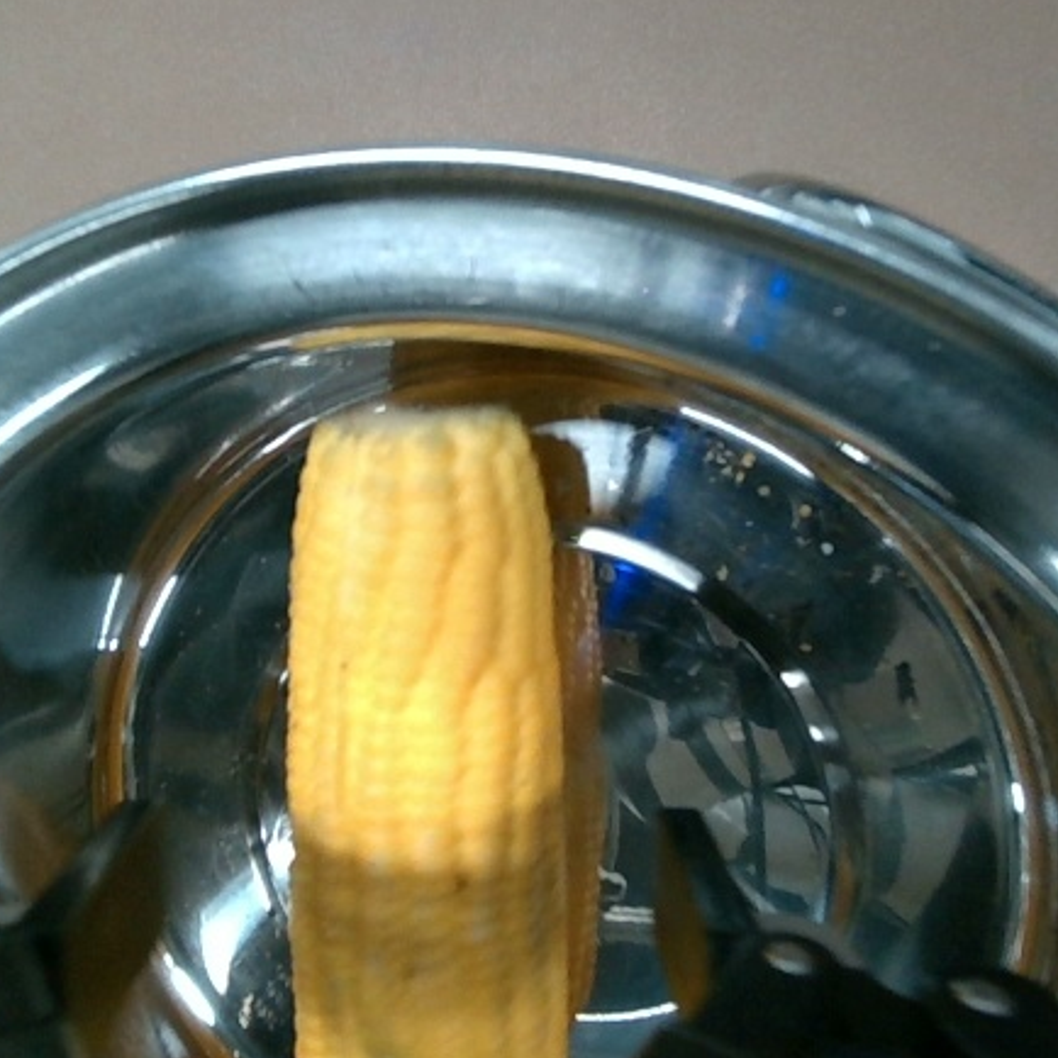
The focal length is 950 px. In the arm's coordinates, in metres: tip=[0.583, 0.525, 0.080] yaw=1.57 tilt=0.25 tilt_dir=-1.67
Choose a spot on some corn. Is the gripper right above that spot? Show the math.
Corn: at (425, 995)
Going straight down, the gripper lands at: (417, 839)
Offset right in the image ≈ 0.010 m
Offset up in the image ≈ -0.010 m
Image right, in the arm's axes = (cos(yaw), sin(yaw)) = (cos(1.57), sin(1.57)) = (0.001, 1.000)
Image up, in the arm's axes = (-sin(yaw), cos(yaw)) = (-1.000, 0.001)
Move = offset right × image right + offset up × image up = 0.010 × (0.001, 1.000) + (-0.010) × (-1.000, 0.001) = (0.010, 0.010) m
Target = tip + move = (0.583, 0.525) + (0.010, 0.010) = (0.593, 0.535) m
Distance to move = √(0.010² + 0.010²) = 0.014 m
Lined up (within 0.02 m)? 0.014 < 0.02, so yes
